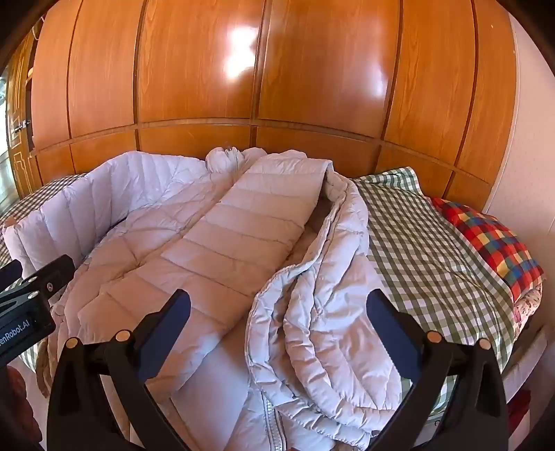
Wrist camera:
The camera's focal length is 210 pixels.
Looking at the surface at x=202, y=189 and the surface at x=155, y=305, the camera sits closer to the surface at x=155, y=305.
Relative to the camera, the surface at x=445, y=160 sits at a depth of 53.0 cm.
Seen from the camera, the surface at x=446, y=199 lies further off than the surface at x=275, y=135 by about 8.1 cm.
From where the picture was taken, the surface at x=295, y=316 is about 13.8 cm away.
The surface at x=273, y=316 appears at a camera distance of 14.4 cm.
